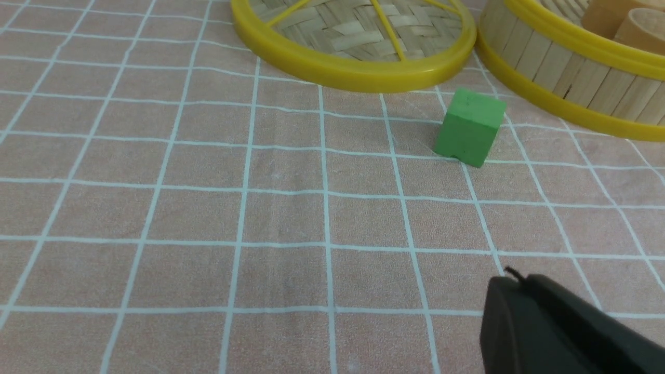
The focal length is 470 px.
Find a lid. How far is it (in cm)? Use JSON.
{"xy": [359, 72], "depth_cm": 35.4}
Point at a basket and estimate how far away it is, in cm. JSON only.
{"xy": [571, 78], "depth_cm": 35.5}
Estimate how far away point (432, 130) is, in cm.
34.2
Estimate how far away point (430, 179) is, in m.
0.305
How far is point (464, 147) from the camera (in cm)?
31.5
